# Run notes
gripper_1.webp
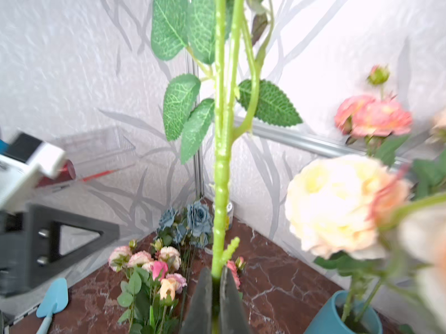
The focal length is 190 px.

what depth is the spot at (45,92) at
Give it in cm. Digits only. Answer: 42.9
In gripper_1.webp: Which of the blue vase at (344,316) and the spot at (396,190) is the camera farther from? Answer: blue vase at (344,316)
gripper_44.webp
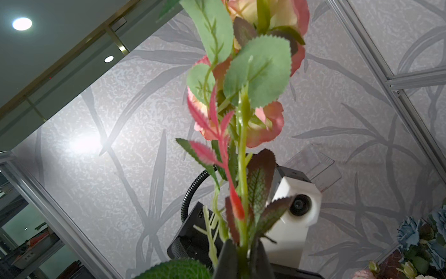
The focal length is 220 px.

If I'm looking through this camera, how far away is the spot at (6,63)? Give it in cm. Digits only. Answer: 204.8
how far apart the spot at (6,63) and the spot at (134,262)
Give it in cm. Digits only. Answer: 232.2
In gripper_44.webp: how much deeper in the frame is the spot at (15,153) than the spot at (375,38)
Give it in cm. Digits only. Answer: 10.0
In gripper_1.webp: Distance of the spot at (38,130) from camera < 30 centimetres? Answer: nope
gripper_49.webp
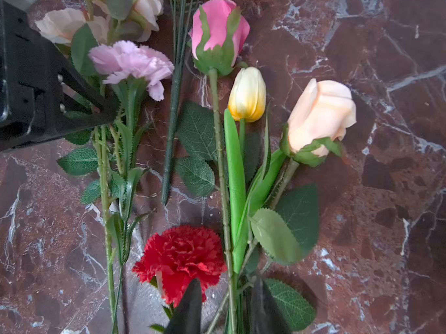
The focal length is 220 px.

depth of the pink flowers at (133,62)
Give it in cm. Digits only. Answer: 17.6
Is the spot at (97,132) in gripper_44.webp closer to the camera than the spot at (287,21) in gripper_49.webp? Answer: nope
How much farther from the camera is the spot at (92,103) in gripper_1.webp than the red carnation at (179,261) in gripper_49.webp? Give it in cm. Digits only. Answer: 35.1
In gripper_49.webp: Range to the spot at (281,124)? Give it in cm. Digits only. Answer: 20.7
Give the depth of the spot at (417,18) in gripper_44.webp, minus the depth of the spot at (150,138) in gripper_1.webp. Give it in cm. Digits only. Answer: -22.5
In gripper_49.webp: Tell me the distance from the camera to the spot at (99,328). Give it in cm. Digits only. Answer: 21.2
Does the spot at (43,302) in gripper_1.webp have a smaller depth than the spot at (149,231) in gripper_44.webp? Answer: yep
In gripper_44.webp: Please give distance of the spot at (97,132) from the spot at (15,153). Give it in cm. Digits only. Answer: 23.8
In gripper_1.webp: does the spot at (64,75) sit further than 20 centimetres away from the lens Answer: yep
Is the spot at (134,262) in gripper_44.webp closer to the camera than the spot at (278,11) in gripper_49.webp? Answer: nope
